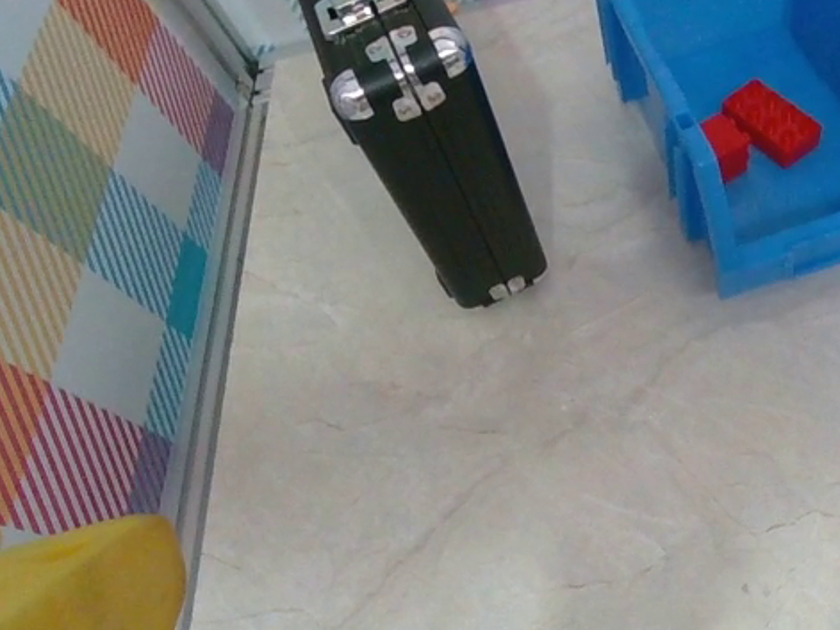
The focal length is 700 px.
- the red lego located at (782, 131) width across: 1.4 inches
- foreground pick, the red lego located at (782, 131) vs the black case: The black case
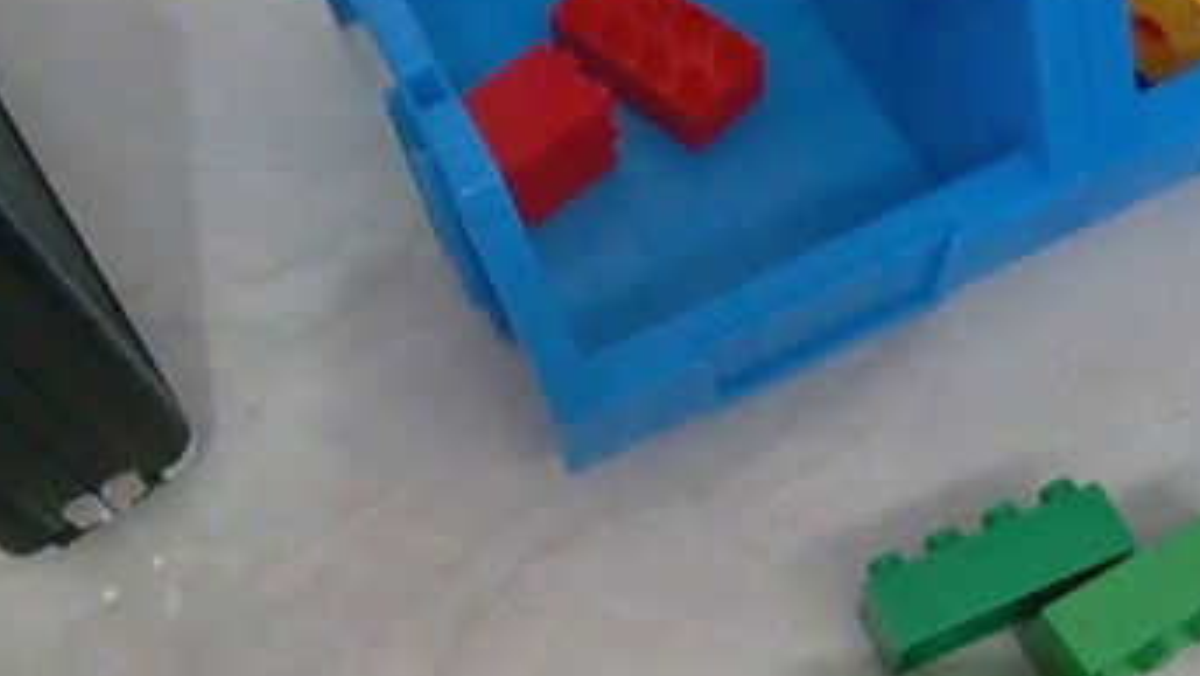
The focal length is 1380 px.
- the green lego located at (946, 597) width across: 0.9 inches
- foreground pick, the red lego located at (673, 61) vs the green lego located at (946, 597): The green lego
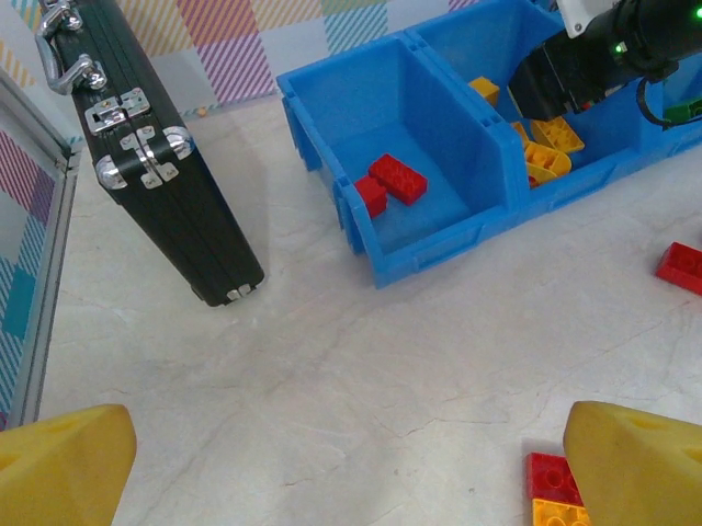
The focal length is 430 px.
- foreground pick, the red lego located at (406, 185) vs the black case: The black case
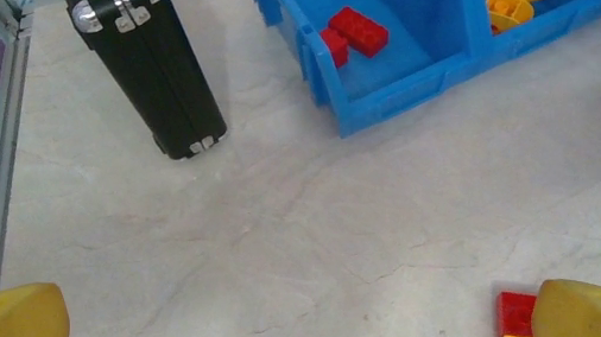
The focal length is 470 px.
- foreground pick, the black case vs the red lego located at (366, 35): The black case
